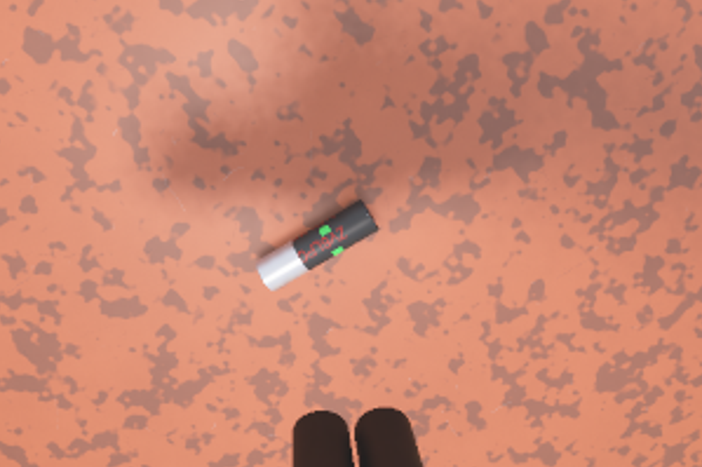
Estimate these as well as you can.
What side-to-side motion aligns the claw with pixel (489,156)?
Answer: 6.8 centimeters to the right to line up with pixel (489,156).
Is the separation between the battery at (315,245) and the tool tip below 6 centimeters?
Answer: no
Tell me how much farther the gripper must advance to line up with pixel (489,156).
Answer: It's 11.9 centimeters.
